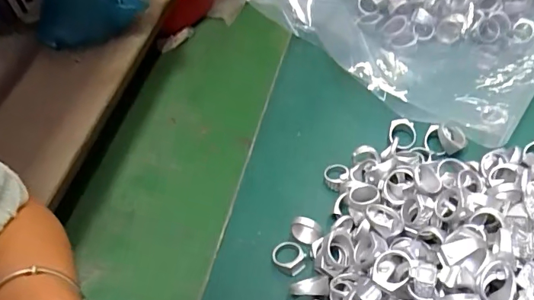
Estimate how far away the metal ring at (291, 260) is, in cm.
33.6
